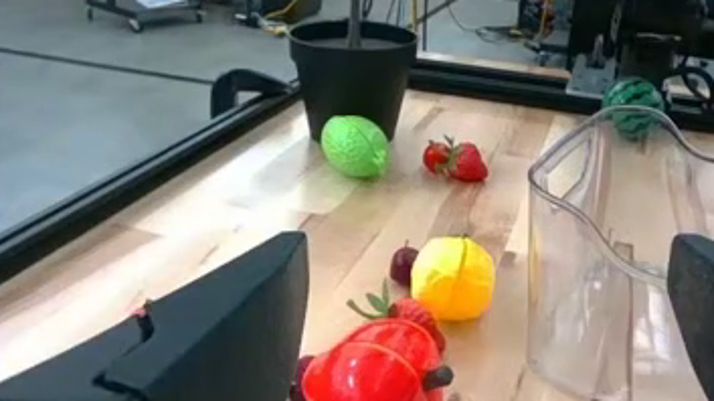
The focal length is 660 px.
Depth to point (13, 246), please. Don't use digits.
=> forty-three centimetres
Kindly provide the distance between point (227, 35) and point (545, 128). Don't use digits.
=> three hundred forty-nine centimetres
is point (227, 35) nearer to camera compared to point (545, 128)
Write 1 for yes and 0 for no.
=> 0
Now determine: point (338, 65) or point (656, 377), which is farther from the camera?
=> point (338, 65)
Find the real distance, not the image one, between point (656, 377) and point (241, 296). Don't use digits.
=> thirty-one centimetres
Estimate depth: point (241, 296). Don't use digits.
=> eight centimetres
